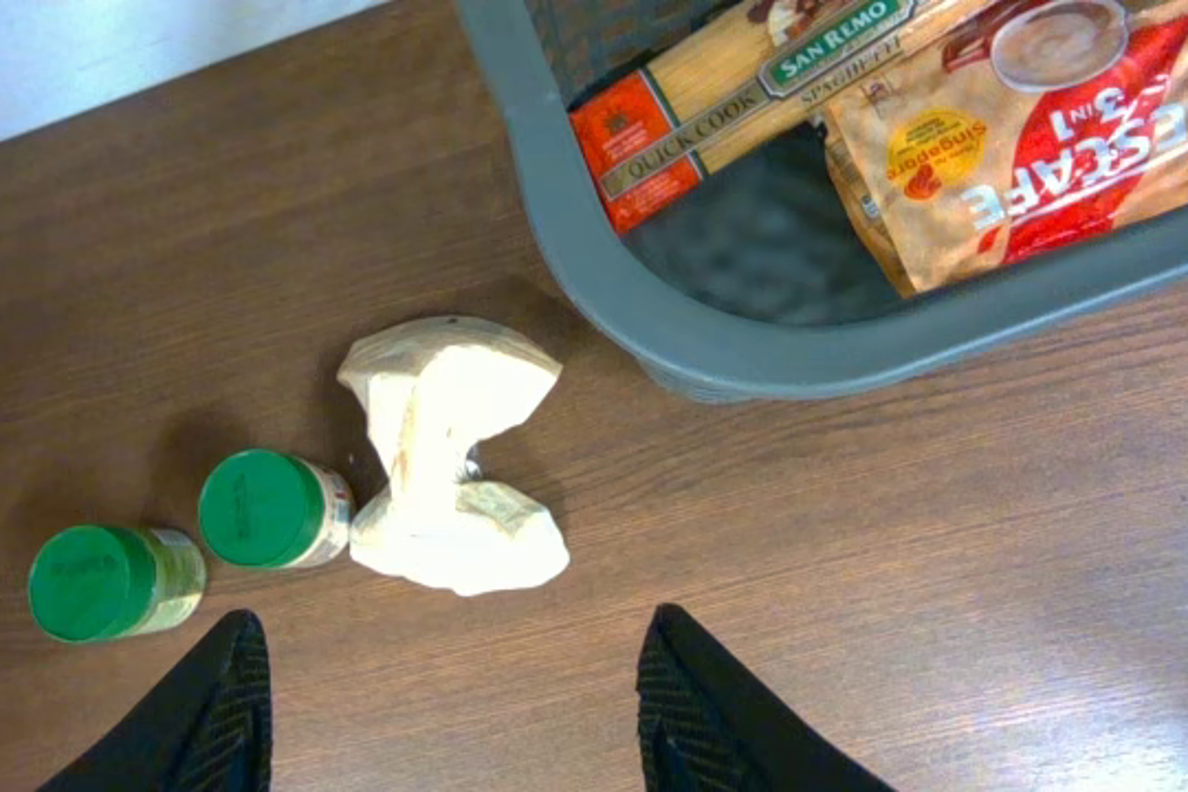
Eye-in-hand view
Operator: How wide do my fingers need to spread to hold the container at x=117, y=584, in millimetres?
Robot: 61mm
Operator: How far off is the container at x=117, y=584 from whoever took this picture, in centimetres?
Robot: 40.0cm
